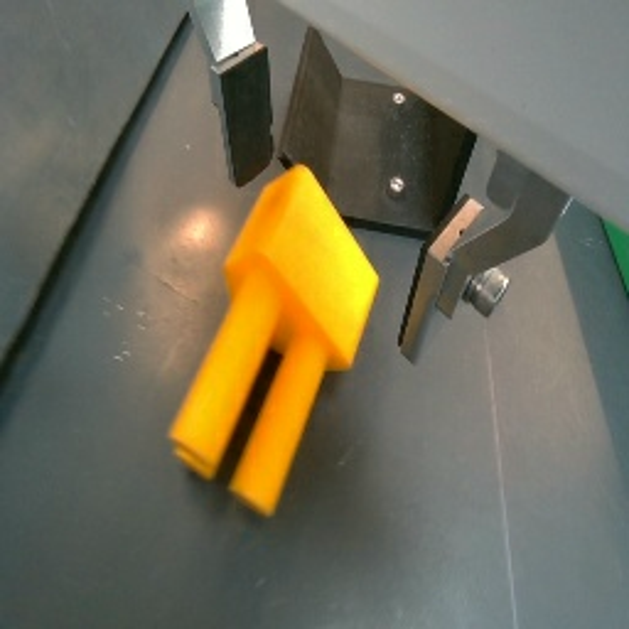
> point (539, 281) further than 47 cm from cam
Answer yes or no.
No
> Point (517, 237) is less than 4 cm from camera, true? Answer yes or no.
No
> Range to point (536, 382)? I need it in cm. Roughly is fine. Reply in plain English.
Close to 21 cm.
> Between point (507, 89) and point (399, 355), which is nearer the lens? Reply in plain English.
Point (507, 89) is closer.
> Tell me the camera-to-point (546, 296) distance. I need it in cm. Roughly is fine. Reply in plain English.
It's roughly 23 cm from the lens.
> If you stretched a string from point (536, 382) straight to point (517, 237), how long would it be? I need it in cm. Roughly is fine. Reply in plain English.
Around 14 cm.
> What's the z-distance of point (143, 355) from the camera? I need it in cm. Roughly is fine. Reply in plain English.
20 cm, roughly.
